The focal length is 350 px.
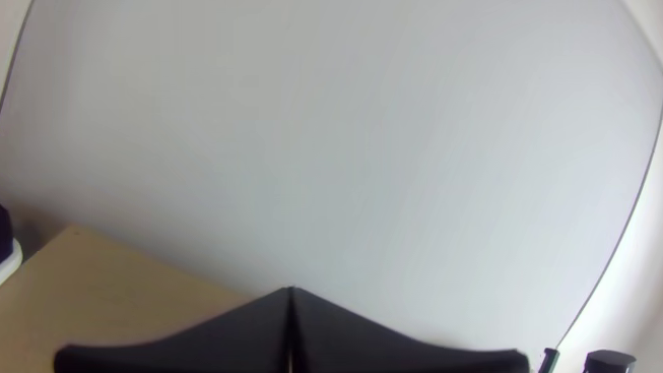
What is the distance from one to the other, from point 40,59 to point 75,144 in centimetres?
22.2

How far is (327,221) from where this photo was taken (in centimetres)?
72.4

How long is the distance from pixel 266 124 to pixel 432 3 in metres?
0.43

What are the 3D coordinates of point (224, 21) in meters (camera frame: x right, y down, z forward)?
(-0.193, -0.316, 0.592)

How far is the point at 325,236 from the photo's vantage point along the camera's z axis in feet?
2.40

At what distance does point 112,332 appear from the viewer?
35.6 cm

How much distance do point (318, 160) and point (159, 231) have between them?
361 mm

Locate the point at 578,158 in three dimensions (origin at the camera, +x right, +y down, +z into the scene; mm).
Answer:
(710, -90, 818)

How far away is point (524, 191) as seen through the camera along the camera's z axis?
803 millimetres

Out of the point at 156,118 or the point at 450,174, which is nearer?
the point at 156,118

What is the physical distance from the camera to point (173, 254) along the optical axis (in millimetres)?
680

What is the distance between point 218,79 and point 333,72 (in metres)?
0.22

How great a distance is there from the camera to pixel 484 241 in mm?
814

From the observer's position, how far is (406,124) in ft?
2.31

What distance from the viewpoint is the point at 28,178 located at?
57.6 cm

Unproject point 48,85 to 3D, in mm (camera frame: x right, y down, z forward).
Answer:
(-591, -229, 543)

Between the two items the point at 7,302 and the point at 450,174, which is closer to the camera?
the point at 7,302

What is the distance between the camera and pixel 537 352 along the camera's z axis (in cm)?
99.4

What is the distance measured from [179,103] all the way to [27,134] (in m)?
0.38

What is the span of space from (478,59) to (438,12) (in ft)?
0.45
